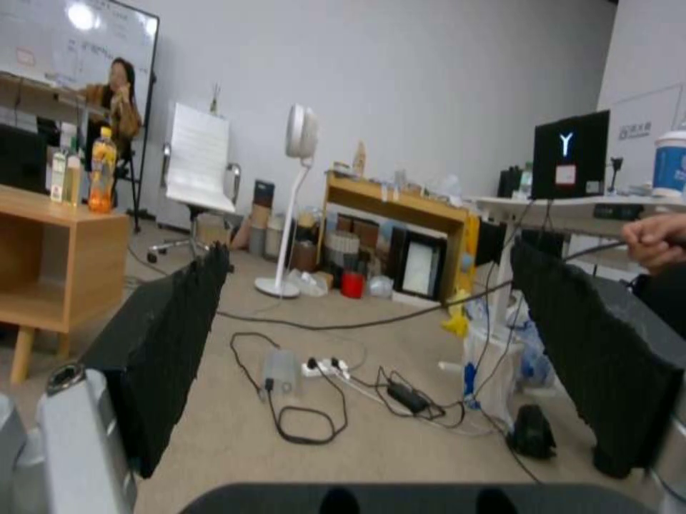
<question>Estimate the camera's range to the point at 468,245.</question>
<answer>164.9 inches</answer>
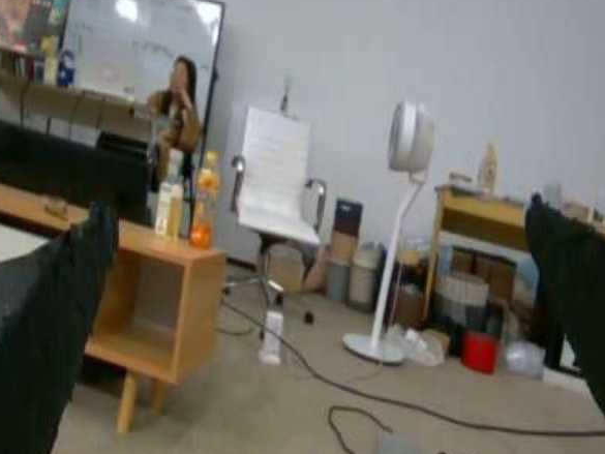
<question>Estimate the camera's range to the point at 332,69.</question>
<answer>169.2 inches</answer>
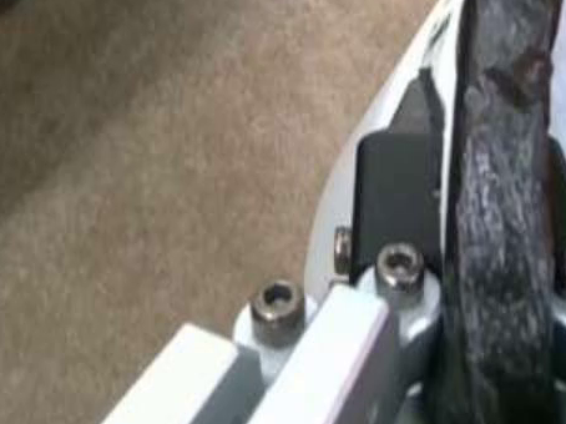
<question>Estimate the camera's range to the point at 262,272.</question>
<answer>20.0 inches</answer>
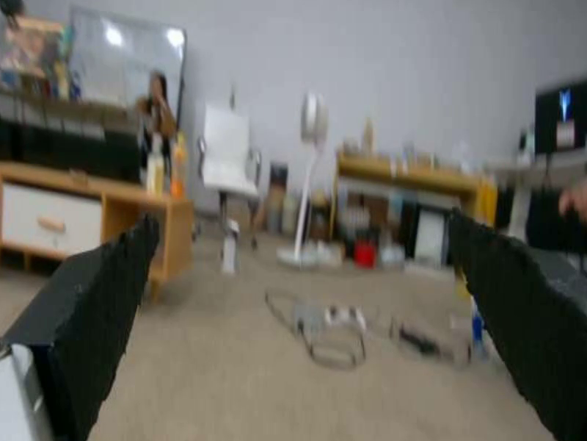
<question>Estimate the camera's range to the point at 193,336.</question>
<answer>55.0 inches</answer>
